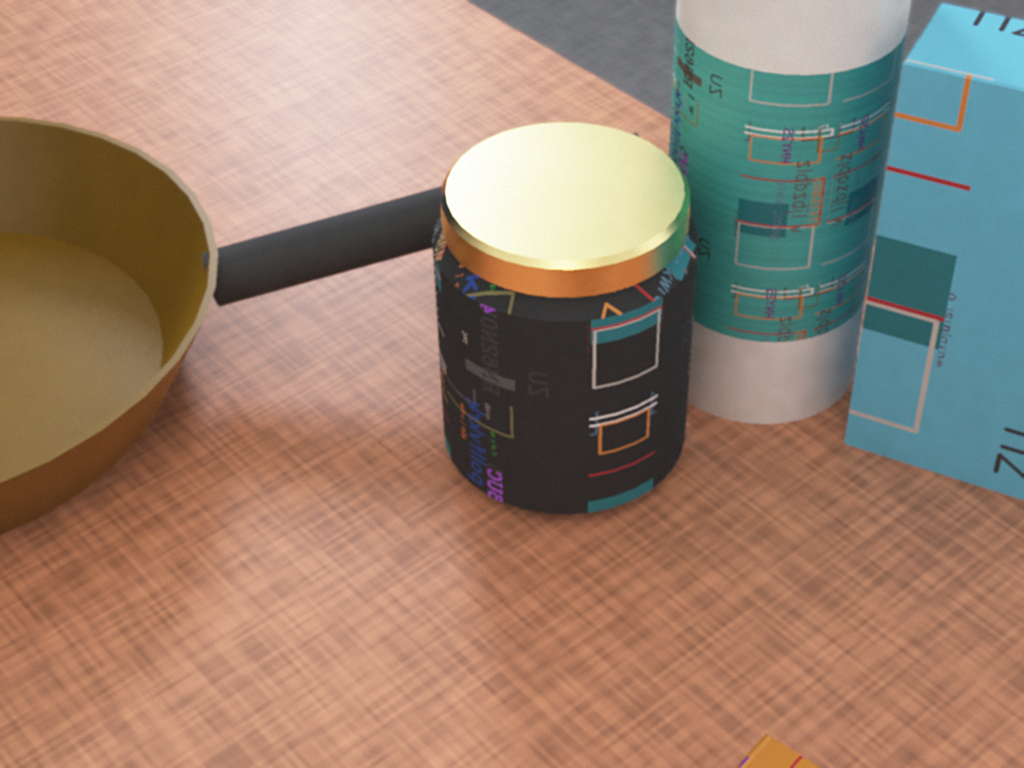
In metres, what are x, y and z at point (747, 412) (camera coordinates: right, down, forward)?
(0.088, 0.011, 0.629)

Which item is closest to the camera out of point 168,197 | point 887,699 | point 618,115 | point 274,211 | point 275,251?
point 887,699

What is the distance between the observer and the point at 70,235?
716 mm

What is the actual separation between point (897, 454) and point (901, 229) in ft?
0.321

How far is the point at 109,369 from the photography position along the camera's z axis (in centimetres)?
65.6

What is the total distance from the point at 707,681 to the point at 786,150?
0.570 feet

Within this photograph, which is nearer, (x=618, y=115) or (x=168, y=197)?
(x=168, y=197)

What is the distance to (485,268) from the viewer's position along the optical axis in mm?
535

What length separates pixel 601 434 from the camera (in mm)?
567

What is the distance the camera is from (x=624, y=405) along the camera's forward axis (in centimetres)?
56.2

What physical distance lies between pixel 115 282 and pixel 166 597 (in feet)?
0.573

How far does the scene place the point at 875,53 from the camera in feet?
1.757

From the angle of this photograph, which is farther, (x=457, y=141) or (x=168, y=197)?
(x=457, y=141)

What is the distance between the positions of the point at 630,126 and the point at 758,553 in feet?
0.887

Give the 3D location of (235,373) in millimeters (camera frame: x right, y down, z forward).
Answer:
(-108, -4, 659)

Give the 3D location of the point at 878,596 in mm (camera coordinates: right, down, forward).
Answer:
(123, 71, 567)

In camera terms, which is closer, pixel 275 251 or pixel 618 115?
pixel 275 251

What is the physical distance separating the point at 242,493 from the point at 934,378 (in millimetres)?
248

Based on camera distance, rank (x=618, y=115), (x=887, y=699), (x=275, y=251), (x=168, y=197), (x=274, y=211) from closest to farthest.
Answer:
(x=887, y=699) → (x=275, y=251) → (x=168, y=197) → (x=274, y=211) → (x=618, y=115)

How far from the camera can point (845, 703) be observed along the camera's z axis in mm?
534

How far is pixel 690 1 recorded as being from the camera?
1.776 ft

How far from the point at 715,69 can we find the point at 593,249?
7.3 cm

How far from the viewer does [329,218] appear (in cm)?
64.5
